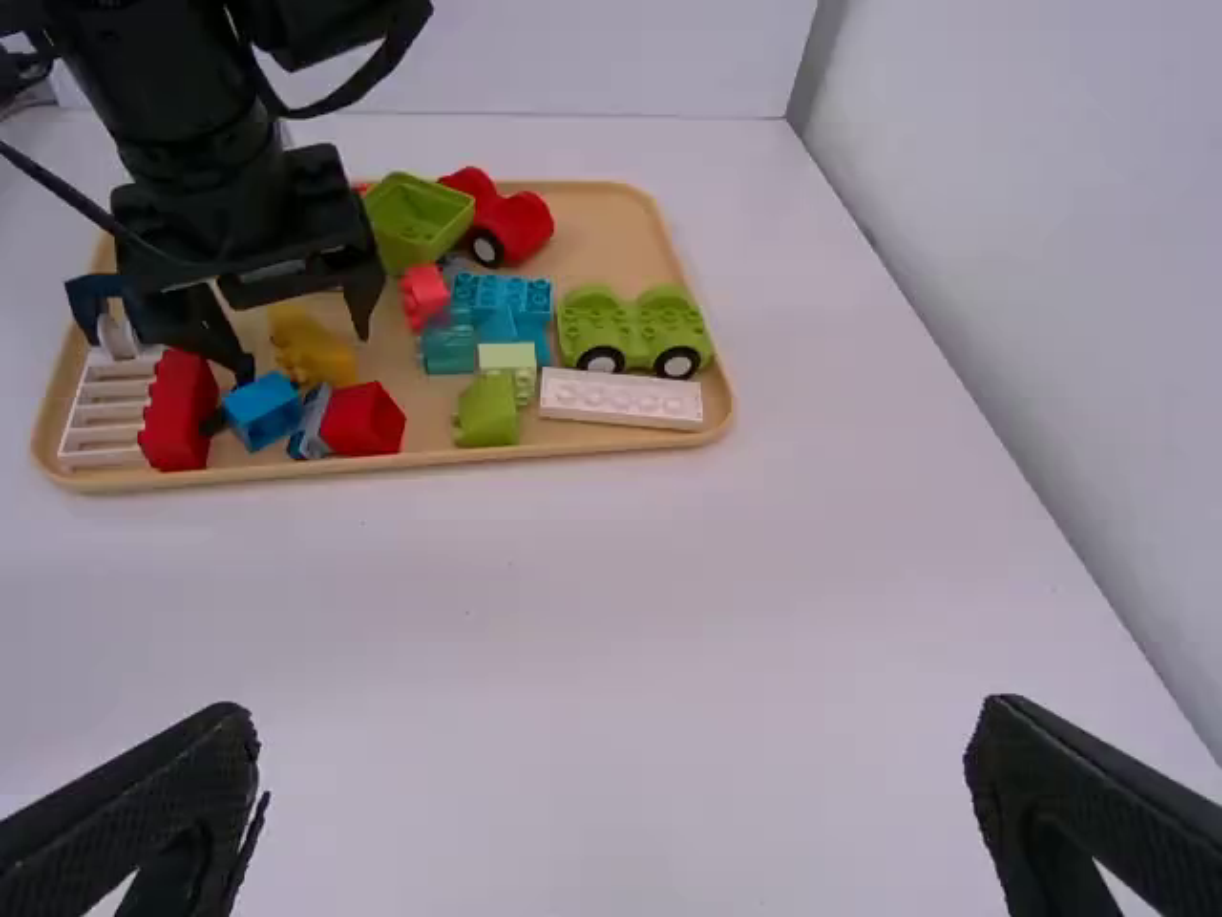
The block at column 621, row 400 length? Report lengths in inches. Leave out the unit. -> 3.8
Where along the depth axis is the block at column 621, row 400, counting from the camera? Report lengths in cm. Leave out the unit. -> 44.1
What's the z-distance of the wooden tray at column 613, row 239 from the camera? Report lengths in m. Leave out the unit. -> 0.556
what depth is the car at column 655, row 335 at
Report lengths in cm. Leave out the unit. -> 46.3
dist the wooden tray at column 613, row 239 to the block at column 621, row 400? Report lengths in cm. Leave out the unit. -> 17.3
